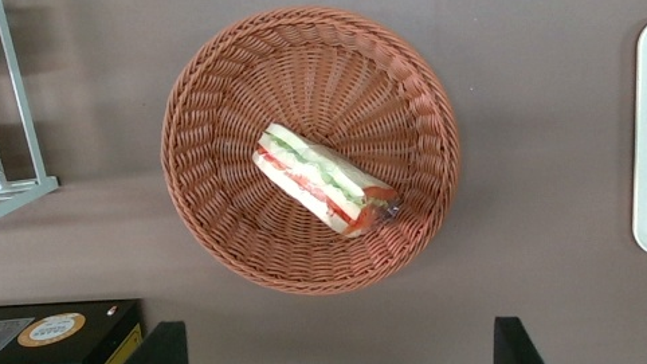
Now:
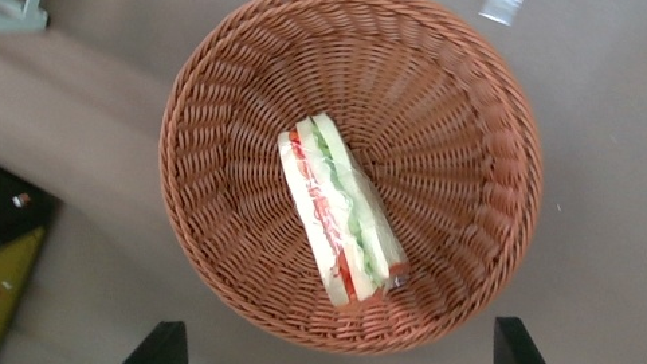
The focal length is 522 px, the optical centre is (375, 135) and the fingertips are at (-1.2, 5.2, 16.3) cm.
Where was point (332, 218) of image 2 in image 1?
[311, 182]
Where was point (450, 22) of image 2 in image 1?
[309, 11]
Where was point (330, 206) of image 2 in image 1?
[307, 176]
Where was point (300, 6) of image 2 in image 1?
[209, 62]
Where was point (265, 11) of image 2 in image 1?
[189, 80]
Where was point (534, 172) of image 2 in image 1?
[427, 73]
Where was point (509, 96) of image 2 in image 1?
[377, 34]
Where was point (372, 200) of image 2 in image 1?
[334, 158]
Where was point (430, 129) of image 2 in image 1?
[348, 90]
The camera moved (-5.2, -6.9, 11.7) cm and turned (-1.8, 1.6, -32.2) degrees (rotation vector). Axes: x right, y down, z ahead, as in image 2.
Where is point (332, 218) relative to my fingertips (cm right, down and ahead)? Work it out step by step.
In image 1: (311, 182)
Lens distortion: small
Without the rotation = (311, 182) rotated by (1.8, -1.6, 32.2) degrees = (286, 121)
Shift in y = 121 − 218 = -97 px
Pixels from centre = 121 − 135 = -14 px
Depth = (focal length × move down − pixels from centre × move ahead) ÷ shift = (522 × (-6.9) − (-14) × 11.7) ÷ (-97) = (-3601.8 − (-163.8)) ÷ (-97) = -3438 ÷ (-97) = 35.4 cm
Right of the camera = (x − centre x) × depth ÷ focal length = (332 − 375) × 35.4 ÷ 522 = -2.9 cm
Down from the camera = (y − centre y) × depth ÷ focal length = (218 − 135) × 35.4 ÷ 522 = 5.6 cm
From the fingertips = (right, down, depth) − fingertips = (-2.9, 5.6, 35.4) − (-1.2, 5.2, 16.3) = (-1.7, 0.4, 19.1) cm
Between the fingers? no
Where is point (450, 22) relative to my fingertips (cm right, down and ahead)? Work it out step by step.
In image 1: (309, 11)
Lens distortion: small
Without the rotation = (309, 11) rotated by (1.8, -1.6, 32.2) degrees = (376, -26)
Shift in x = 376 − 450 = -74 px
Pixels from centre = 376 − 375 = 1 px
Depth = (focal length × move right − pixels from centre × move ahead) ÷ shift = (522 × (-5.2) − 1 × 11.7) ÷ (-74) = (-2714.4 − 11.7) ÷ (-74) = -2726.1 ÷ (-74) = 36.8 cm
Right of the camera = (x − centre x) × depth ÷ focal length = (450 − 375) × 36.8 ÷ 522 = 5.3 cm
Down from the camera = (y − centre y) × depth ÷ focal length = (22 − 135) × 36.8 ÷ 522 = -8.0 cm
From the fingertips = (right, down, depth) − fingertips = (5.3, -8.0, 36.8) − (-1.2, 5.2, 16.3) = (6.5, -13.2, 20.5) cm
Between the fingers? no
